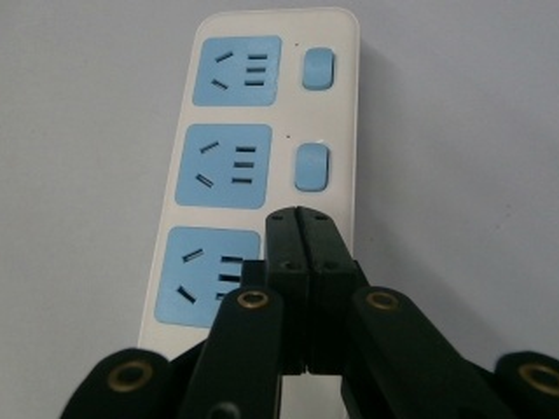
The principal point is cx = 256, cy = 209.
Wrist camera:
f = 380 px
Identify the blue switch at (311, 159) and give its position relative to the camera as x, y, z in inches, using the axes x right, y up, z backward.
(0.8, 0.7, -5.3)
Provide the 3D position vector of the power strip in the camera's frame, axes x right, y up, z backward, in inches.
(0.1, 0.8, -5.5)
